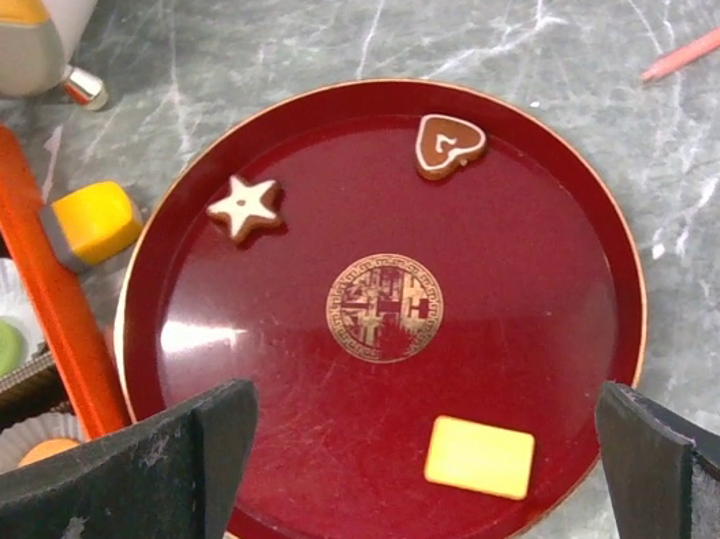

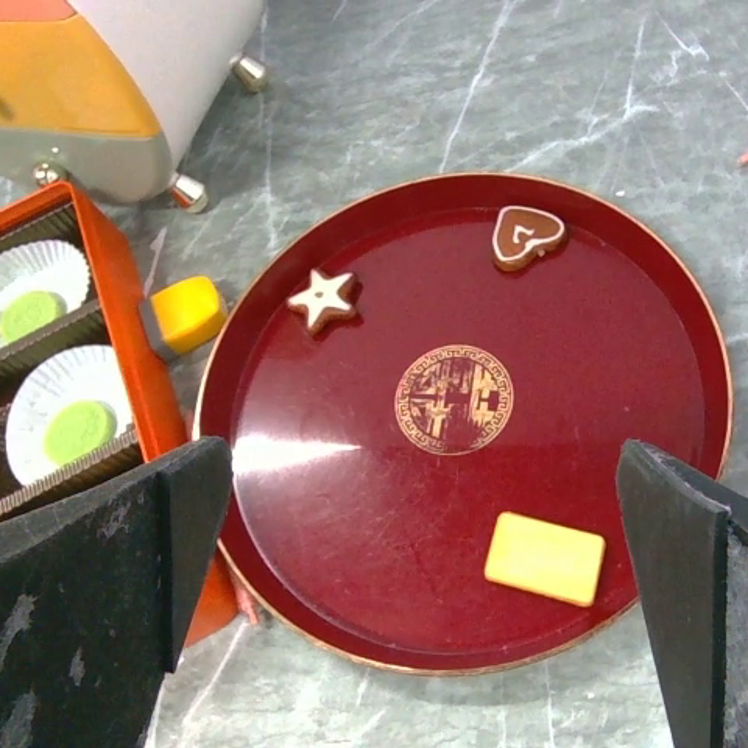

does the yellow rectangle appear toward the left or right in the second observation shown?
right
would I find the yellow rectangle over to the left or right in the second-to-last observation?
right
